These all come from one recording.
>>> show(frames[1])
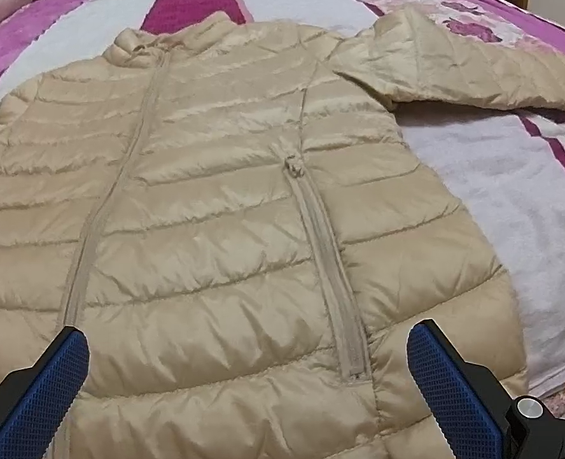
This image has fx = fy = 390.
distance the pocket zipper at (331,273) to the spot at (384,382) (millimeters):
56
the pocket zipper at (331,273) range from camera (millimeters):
179
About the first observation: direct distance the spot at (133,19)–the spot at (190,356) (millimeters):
718
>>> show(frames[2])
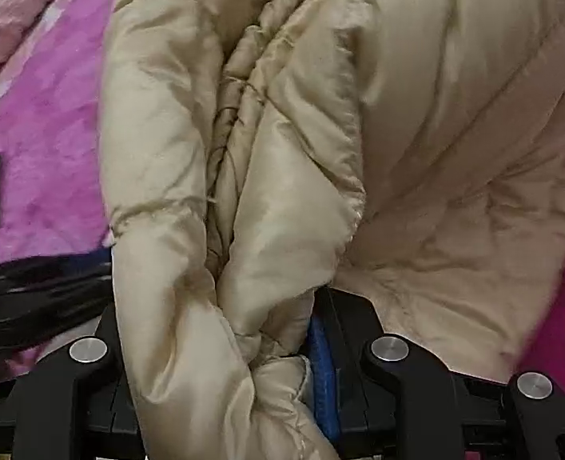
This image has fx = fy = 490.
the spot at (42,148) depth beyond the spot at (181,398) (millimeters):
485
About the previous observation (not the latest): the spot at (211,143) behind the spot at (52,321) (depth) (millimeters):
108
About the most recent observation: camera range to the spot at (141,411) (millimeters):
75
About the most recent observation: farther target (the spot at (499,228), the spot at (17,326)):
spot at (17,326)
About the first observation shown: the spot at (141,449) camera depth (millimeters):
132
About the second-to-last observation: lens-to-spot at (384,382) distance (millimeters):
147
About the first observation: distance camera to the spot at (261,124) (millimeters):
290
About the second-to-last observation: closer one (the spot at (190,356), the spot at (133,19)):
spot at (190,356)
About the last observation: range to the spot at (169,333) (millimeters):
80
